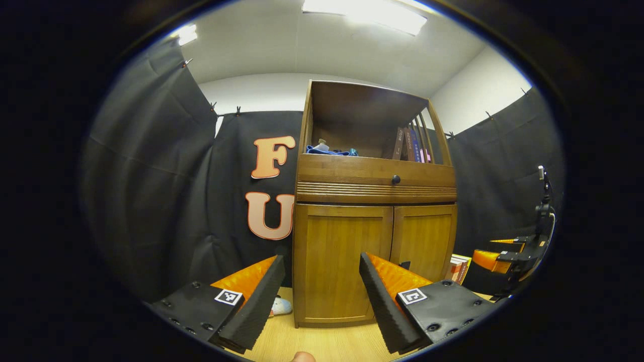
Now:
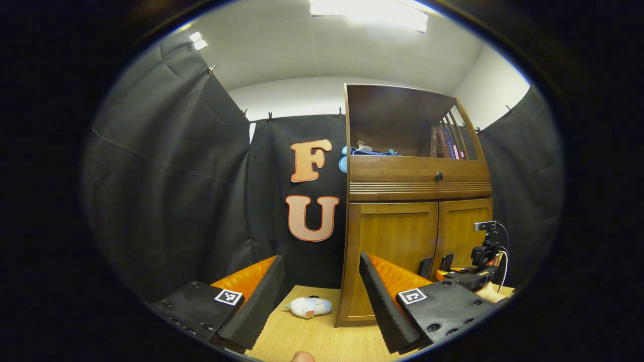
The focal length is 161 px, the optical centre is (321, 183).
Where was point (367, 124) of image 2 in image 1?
[330, 123]
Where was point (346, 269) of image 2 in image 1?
[295, 269]
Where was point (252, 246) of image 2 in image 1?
[213, 243]
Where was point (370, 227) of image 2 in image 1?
[317, 229]
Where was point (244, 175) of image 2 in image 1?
[206, 170]
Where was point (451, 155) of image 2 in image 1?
[416, 158]
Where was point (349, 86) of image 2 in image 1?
[314, 83]
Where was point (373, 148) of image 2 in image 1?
[332, 147]
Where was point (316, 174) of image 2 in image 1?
[276, 171]
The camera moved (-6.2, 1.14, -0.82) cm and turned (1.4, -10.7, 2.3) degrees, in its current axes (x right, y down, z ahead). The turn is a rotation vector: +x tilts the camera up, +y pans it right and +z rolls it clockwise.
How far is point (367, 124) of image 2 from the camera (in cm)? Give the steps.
Match in image 1: (330, 123)
Lens distortion: too large to triangulate
Depth by eye ≈ 89.7 cm
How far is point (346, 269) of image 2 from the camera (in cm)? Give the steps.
Match in image 1: (295, 269)
Lens distortion: too large to triangulate
Depth by eye ≈ 39.1 cm
